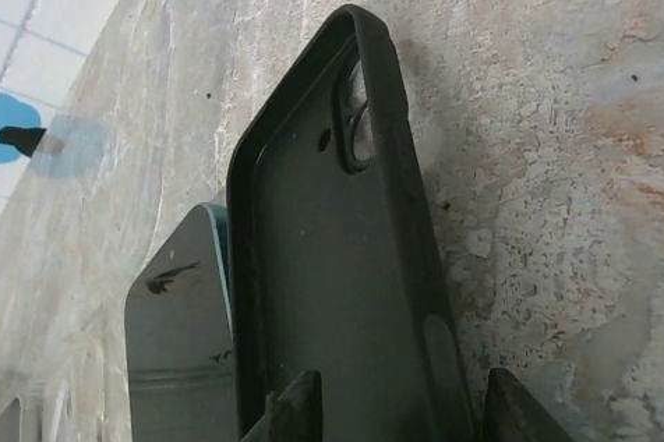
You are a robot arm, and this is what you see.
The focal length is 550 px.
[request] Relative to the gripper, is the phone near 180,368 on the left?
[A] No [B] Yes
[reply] [B]
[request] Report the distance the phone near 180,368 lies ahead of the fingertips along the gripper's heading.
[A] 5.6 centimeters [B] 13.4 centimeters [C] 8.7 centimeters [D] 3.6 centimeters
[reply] [A]
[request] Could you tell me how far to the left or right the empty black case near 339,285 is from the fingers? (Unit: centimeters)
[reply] 1.5 centimeters left
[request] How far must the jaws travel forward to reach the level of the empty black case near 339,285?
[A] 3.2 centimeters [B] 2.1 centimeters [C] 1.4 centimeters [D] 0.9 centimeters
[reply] [A]
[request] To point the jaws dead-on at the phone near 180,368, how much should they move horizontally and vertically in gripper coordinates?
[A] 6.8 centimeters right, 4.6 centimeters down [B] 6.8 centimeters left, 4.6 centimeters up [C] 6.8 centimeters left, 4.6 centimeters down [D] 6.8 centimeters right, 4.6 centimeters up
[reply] [C]
